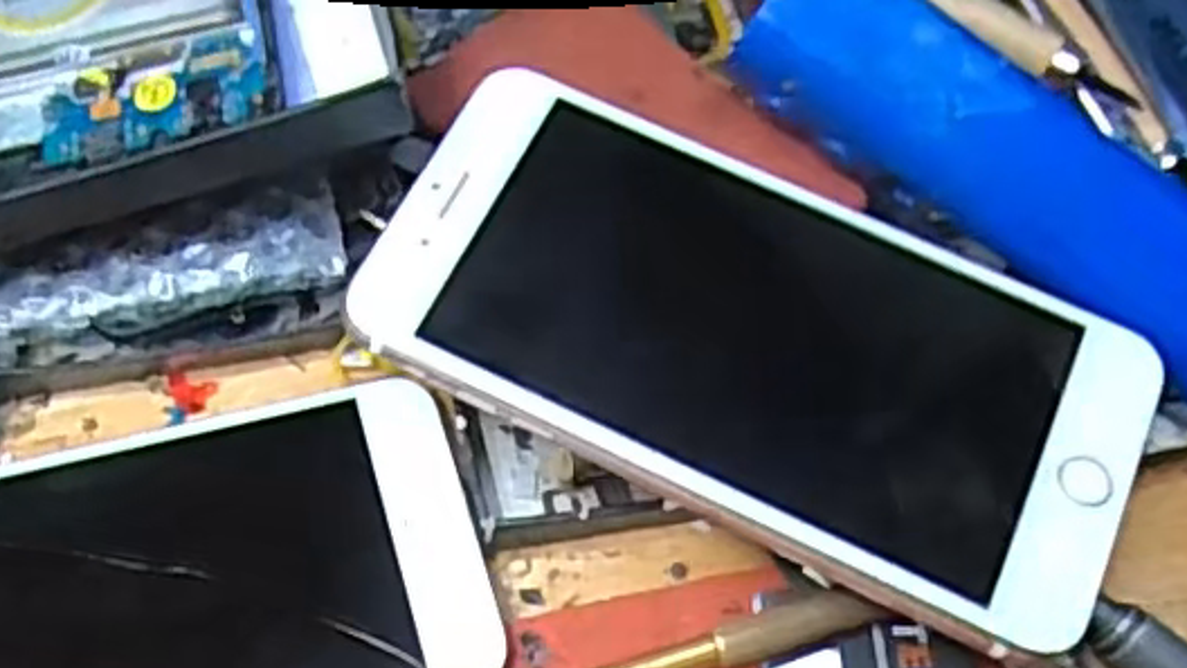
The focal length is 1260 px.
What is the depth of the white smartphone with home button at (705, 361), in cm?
25.7
